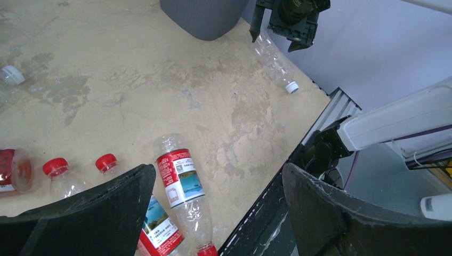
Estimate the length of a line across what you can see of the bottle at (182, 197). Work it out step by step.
True span ≈ 5.9 cm
Endpoints: (169, 202), (203, 191)
Span in pixels = √((203 - 169)² + (202 - 191)²) = 36 px
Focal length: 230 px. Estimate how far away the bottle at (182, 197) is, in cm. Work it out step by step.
Depth = focal length · true span / span in pixels = 230 · 5.9 / 36 = 37.7 cm
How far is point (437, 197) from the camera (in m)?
0.596
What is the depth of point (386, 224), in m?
0.053
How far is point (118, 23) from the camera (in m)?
0.561
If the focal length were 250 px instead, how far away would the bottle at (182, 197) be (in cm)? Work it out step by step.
Depth = focal length · true span / span in pixels = 250 · 5.9 / 36 = 41.0 cm
